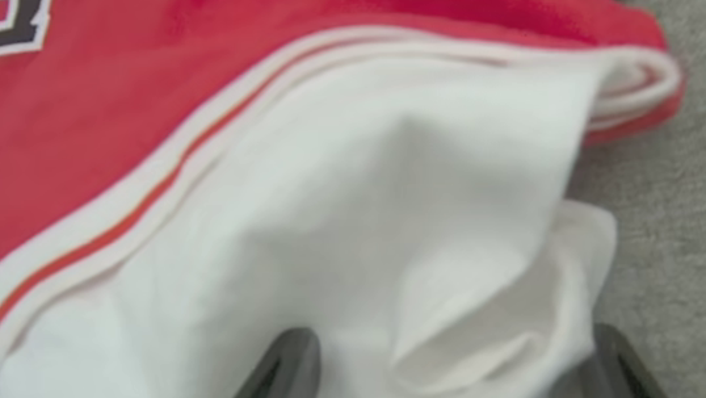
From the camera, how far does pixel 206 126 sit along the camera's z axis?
108 mm

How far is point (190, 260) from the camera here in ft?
0.306

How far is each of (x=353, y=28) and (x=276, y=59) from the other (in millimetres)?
13

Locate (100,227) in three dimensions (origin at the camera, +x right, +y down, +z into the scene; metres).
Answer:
(-0.044, 0.006, 0.120)

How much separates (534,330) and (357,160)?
3.4 cm

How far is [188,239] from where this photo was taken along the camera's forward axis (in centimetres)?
9.5

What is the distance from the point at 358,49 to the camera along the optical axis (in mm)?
98

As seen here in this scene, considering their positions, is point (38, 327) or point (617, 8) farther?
point (38, 327)

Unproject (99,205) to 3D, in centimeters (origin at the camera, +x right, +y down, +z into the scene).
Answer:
(-4.5, 0.2, 12.2)

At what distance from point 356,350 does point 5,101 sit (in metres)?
0.127

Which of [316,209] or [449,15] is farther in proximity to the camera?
[449,15]

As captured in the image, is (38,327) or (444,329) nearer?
(444,329)

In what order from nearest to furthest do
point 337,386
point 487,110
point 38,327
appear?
point 487,110 → point 337,386 → point 38,327

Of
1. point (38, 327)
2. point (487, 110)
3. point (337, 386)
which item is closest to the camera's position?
point (487, 110)

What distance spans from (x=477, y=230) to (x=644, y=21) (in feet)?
0.136

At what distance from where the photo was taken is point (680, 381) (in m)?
0.089

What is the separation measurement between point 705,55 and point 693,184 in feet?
0.068

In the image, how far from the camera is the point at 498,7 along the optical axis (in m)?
0.105

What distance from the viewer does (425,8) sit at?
4.50 inches

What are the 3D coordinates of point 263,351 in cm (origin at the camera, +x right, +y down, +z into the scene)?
(-1.4, 2.3, 9.9)

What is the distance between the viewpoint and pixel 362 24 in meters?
0.103

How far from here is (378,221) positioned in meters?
0.088

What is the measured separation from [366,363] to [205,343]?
24mm
